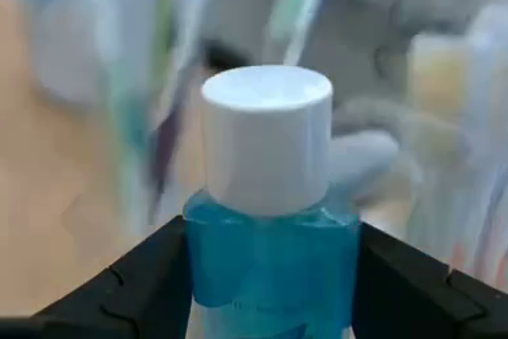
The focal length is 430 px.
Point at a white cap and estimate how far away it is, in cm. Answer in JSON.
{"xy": [269, 137], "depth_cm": 7.4}
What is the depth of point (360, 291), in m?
0.088
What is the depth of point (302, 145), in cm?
7.6
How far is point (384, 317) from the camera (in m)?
0.079
